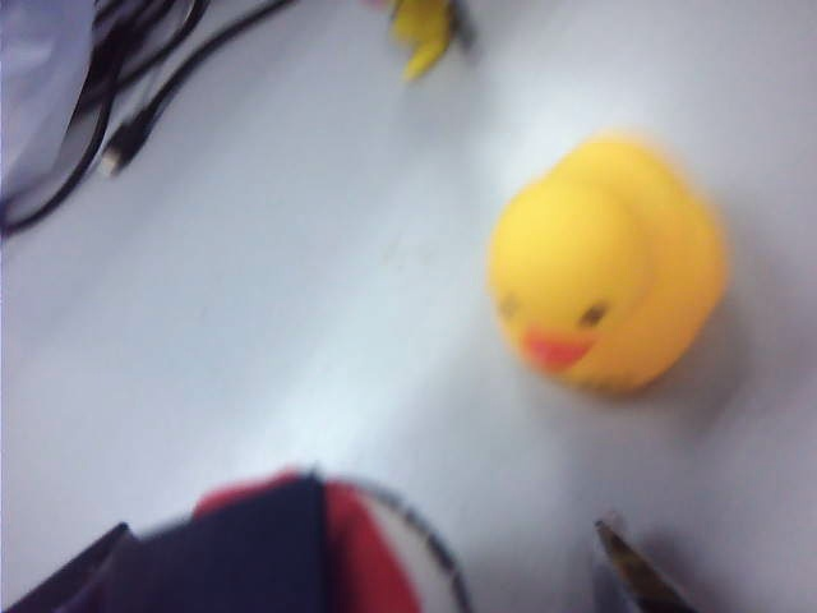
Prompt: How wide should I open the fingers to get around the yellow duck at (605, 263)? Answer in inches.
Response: 1.8 in

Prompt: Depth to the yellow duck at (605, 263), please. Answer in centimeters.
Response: 9.1 cm

